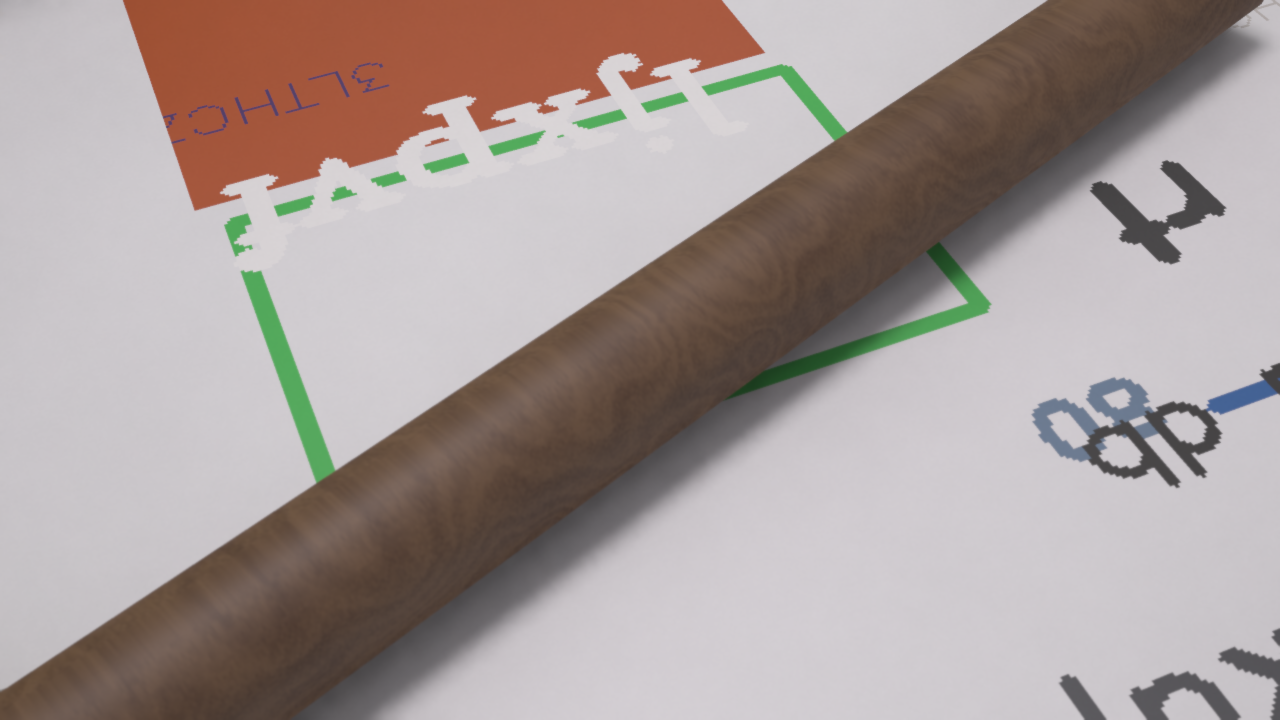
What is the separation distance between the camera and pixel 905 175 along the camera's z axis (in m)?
0.264

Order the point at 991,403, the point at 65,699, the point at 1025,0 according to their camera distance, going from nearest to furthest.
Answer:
the point at 65,699, the point at 991,403, the point at 1025,0

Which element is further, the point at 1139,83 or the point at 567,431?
the point at 1139,83

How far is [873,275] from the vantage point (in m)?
0.262

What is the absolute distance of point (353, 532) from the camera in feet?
0.701

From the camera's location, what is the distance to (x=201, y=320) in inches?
11.00

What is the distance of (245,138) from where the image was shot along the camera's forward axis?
31.5 centimetres

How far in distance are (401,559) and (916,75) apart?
16.2cm

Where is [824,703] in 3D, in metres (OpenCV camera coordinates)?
(0.026, 0.048, 0.221)

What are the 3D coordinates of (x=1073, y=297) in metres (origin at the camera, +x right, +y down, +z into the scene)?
(0.075, -0.011, 0.276)

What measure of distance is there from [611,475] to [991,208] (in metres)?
0.099

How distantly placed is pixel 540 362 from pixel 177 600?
0.201 ft

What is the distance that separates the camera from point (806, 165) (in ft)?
0.872

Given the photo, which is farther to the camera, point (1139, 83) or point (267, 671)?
point (1139, 83)

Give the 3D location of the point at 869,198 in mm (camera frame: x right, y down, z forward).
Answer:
(37, -26, 260)

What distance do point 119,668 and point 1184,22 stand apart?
0.220 metres

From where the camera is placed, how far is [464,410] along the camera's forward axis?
22.8 cm

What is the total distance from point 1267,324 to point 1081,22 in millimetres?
64

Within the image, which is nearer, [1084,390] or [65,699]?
[65,699]

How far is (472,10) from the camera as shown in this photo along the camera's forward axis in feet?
1.129

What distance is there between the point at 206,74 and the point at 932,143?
0.506 ft

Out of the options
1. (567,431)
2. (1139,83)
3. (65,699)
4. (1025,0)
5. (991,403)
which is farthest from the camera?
(1025,0)

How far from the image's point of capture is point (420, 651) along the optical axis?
0.230 m
